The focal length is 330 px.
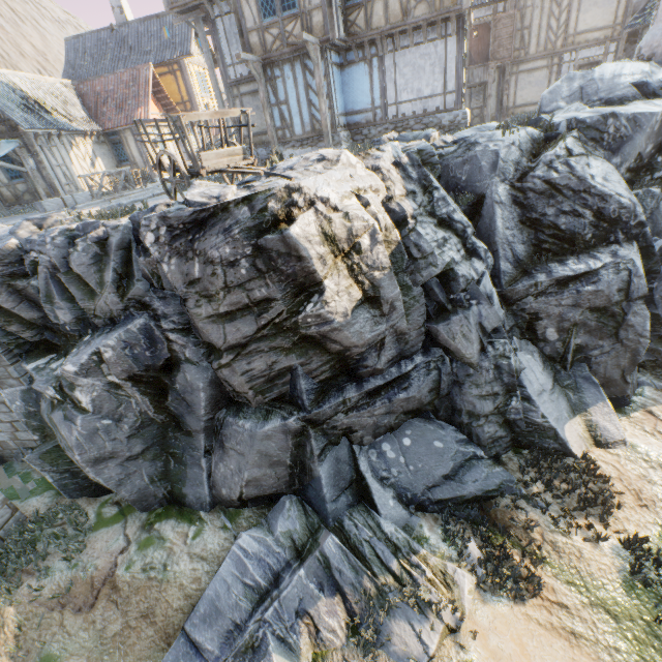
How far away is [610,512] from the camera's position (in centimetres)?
763

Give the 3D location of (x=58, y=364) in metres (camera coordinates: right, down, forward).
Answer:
(-6.24, 0.77, 7.57)

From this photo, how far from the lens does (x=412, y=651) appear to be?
581 centimetres

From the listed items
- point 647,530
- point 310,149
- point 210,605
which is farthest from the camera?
point 310,149

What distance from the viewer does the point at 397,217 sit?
727 cm

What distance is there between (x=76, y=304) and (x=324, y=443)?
620 centimetres

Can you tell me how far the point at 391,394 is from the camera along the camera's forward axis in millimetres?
7918

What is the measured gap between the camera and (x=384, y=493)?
26.2ft

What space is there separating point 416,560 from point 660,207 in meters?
13.2

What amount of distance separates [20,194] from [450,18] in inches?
864

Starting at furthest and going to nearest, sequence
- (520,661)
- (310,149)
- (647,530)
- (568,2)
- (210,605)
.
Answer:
1. (568,2)
2. (310,149)
3. (647,530)
4. (210,605)
5. (520,661)

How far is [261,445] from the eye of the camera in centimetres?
725

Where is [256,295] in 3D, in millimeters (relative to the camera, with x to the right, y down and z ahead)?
(-1405, -669, 6203)

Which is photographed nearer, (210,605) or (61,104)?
(210,605)

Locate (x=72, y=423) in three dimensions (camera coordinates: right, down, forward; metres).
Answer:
(-5.50, 1.97, 7.05)

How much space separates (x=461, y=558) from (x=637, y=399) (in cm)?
782

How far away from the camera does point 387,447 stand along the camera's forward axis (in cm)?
836

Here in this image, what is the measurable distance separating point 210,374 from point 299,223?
363 cm

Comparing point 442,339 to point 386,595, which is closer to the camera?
point 386,595

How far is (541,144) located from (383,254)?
23.7 feet

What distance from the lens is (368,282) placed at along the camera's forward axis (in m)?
6.90

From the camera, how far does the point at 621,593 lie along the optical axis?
259 inches

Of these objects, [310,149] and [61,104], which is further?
[61,104]
